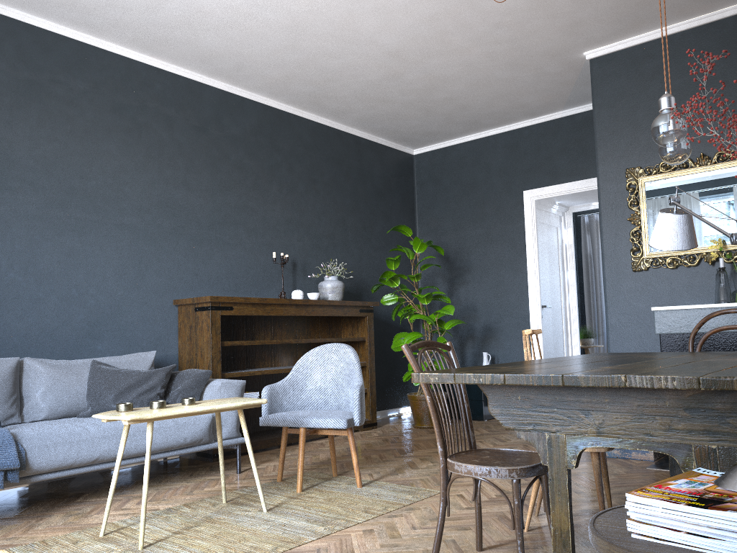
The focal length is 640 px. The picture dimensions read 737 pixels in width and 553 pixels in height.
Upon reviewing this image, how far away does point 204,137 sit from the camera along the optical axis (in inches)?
203

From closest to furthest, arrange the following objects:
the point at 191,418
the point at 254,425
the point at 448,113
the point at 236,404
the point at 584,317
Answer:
the point at 236,404, the point at 191,418, the point at 254,425, the point at 448,113, the point at 584,317

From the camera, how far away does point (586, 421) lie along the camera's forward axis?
1.77 m

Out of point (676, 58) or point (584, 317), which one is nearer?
point (676, 58)

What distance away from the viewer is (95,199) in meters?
4.41

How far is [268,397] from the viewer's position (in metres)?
3.77

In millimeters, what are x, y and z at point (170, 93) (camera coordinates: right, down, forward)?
(-1536, -1492, 4943)

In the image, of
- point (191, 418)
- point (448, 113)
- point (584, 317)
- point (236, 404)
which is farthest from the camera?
point (584, 317)

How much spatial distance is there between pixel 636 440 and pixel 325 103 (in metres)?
4.80

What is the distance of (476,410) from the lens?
6.19 metres

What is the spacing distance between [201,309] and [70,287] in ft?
2.88

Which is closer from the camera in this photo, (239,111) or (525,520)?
(525,520)

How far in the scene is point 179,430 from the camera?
12.2ft

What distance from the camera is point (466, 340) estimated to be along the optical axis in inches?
272

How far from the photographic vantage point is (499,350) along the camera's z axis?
6642 millimetres

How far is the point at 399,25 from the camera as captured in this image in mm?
4453

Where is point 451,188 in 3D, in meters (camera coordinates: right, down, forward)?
(0.92, -1.09, 7.10)

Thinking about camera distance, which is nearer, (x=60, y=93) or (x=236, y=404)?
(x=236, y=404)

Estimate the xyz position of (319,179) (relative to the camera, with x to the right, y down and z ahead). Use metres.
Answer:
(-0.47, -1.04, 6.18)

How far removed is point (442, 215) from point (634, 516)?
608cm

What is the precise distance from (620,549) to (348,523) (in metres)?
1.93

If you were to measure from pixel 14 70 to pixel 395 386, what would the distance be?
4.50 m

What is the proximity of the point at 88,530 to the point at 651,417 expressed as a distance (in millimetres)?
2489
